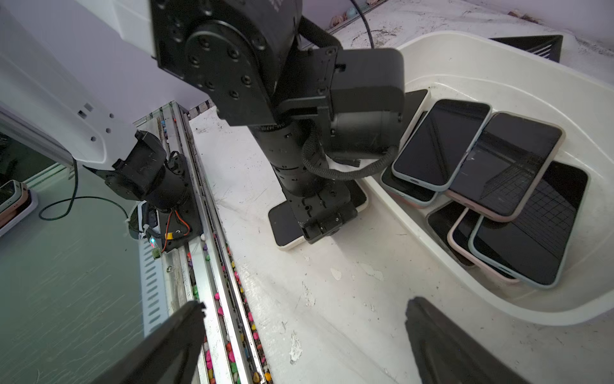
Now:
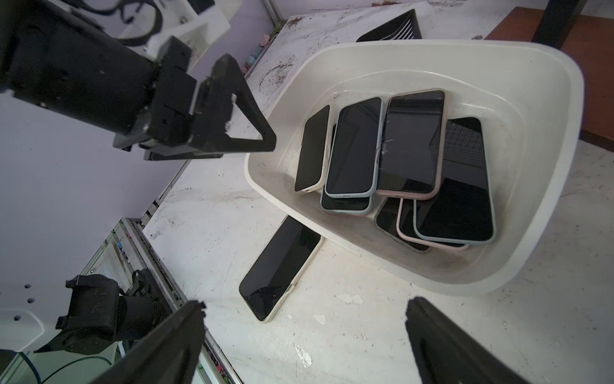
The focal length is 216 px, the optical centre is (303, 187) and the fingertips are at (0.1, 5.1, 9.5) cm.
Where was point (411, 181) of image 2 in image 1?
[488, 198]
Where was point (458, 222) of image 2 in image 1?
[520, 256]
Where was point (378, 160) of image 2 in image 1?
[461, 163]
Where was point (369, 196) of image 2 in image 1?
[436, 191]
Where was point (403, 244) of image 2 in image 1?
[447, 251]
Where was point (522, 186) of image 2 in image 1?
[600, 257]
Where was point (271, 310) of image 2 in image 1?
[293, 245]
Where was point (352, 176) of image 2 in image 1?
[426, 166]
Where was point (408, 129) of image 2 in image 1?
[507, 150]
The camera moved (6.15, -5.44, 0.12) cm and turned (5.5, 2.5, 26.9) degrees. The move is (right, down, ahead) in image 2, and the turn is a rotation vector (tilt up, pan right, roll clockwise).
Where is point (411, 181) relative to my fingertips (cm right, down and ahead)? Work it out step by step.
Same point in image 1: (488, 198)
Lens distortion: small
Without the rotation = (488, 198) rotated by (-5.5, -2.5, -26.9) degrees = (461, 138)
Shift in x = 461 − 411 = 50 px
Pixels from centre = 461 − 303 = 158 px
Depth = (focal length × move right − pixels from centre × move ahead) ÷ shift = (216 × 6.15 − 158 × 0.12) ÷ 50 = (1328.4 − 18.96) ÷ 50 = 1309.44 ÷ 50 = 26.2 cm
Right of the camera = (x − centre x) × depth ÷ focal length = (411 − 303) × 26.2 ÷ 216 = 13.1 cm
Down from the camera = (y − centre y) × depth ÷ focal length = (181 − 187) × 26.2 ÷ 216 = -0.7 cm
Offset = (right, down, depth) − fingertips = (13.1, -0.7, 26.2) − (0.1, 5.1, 9.5) = (13.0, -5.8, 16.7) cm
Between the fingers? no
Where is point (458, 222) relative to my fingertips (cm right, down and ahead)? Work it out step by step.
Same point in image 1: (520, 256)
Lens distortion: small
Without the rotation = (520, 256) rotated by (-5.5, -2.5, -26.9) degrees = (516, 173)
Shift in x = 516 − 458 = 58 px
Pixels from centre = 516 − 303 = 213 px
Depth = (focal length × move right − pixels from centre × move ahead) ÷ shift = (216 × 6.15 − 213 × 0.12) ÷ 58 = (1328.4 − 25.56) ÷ 58 = 1302.84 ÷ 58 = 22.5 cm
Right of the camera ≈ 16.2 cm
Down from the camera ≈ 3.4 cm
Offset = (right, down, depth) − fingertips = (16.2, 3.4, 22.5) − (0.1, 5.1, 9.5) = (16.1, -1.7, 13.0) cm
Between the fingers? no
